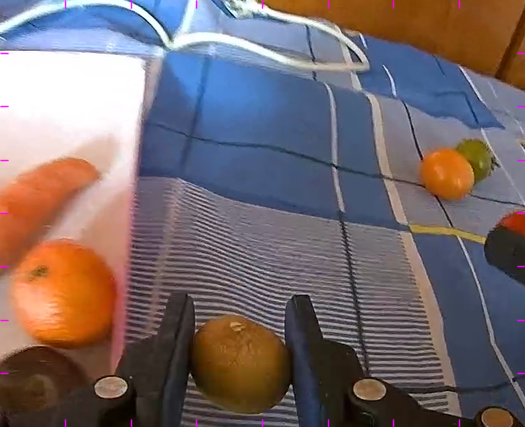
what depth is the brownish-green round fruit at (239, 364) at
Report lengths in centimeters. Somewhere near 10.0 centimetres.
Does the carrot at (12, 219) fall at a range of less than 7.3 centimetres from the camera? no
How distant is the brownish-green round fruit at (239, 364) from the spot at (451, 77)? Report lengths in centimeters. I get 44.9 centimetres.
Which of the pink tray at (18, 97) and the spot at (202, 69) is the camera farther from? The spot at (202, 69) is the more distant one.
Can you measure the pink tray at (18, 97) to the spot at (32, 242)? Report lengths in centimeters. About 13.5 centimetres apart.
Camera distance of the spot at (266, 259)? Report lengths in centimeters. It's about 20.6 centimetres away.
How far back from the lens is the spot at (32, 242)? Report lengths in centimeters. About 16.7 centimetres from the camera.
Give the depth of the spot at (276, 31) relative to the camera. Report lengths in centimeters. Estimated at 40.0 centimetres.
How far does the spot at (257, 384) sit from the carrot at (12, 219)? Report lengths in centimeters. Roughly 11.9 centimetres in a straight line.
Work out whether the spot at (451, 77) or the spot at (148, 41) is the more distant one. I'd go with the spot at (451, 77).
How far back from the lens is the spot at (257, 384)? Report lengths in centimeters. 9.9 centimetres or so.
